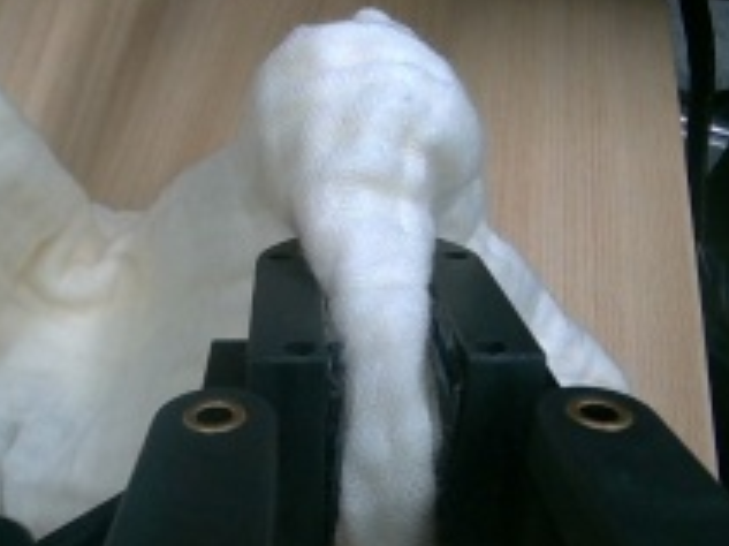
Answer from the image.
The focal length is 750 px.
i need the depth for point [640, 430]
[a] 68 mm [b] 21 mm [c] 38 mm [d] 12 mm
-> [a] 68 mm
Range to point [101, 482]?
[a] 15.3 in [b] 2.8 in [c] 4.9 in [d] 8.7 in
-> [c] 4.9 in
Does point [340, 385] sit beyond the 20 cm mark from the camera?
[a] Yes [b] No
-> [b] No
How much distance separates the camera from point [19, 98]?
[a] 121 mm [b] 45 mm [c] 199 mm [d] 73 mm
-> [c] 199 mm
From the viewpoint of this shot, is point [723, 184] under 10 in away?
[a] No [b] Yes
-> [a] No
